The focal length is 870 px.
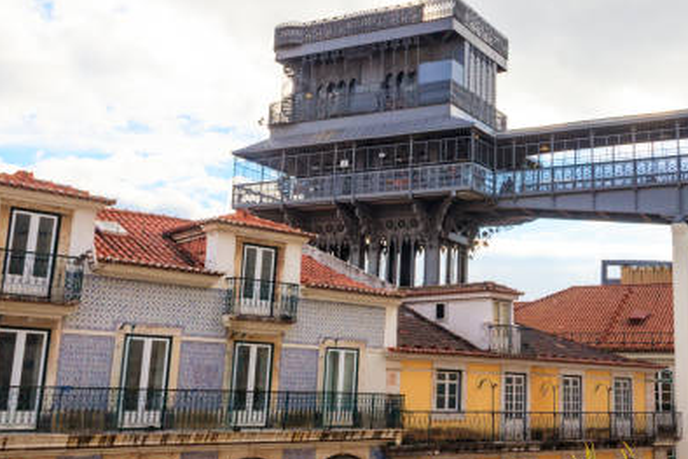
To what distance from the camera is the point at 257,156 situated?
44898 millimetres

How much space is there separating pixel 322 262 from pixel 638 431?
1433 cm

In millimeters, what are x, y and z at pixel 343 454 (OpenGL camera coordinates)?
(-8, -6373, -24870)

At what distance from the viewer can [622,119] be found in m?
35.7

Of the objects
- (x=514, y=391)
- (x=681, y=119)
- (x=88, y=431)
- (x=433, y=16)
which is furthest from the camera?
(x=433, y=16)

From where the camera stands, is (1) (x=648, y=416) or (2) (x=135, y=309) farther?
(1) (x=648, y=416)

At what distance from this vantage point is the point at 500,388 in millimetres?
29123

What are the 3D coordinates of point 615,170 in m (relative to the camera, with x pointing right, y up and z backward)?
(11.54, 2.52, -36.17)

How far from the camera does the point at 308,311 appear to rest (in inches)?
1014

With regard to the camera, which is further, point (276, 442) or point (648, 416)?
point (648, 416)

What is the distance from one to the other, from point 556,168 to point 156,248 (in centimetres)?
1984

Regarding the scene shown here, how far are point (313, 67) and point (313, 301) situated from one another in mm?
23103

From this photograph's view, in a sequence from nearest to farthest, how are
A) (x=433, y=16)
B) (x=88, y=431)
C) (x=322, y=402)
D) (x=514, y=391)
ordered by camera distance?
(x=88, y=431) → (x=322, y=402) → (x=514, y=391) → (x=433, y=16)

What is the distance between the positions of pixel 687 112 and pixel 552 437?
47.7ft

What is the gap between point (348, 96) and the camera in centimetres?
4463

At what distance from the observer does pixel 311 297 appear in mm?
25797

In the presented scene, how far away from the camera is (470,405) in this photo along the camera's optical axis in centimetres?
2812

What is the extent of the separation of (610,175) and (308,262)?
15014 millimetres

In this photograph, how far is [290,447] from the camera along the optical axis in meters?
23.8

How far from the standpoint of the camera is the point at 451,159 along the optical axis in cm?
3945

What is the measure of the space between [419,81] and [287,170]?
8.15 meters

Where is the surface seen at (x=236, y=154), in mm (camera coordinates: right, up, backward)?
(-5460, 3853, -45081)

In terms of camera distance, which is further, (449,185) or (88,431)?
(449,185)
